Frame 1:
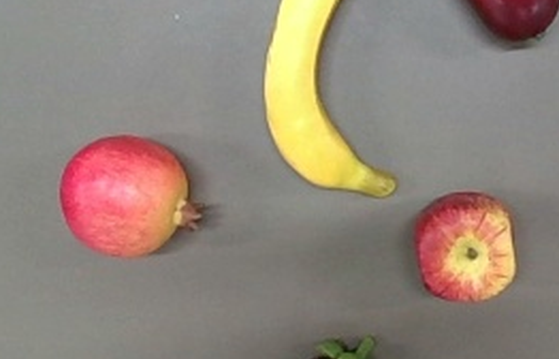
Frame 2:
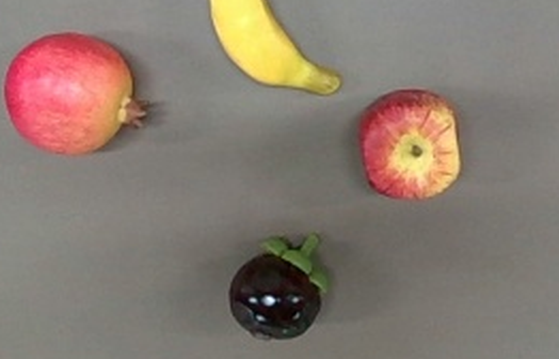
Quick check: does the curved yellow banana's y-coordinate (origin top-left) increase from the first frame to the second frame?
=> no
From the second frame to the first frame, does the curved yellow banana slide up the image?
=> no
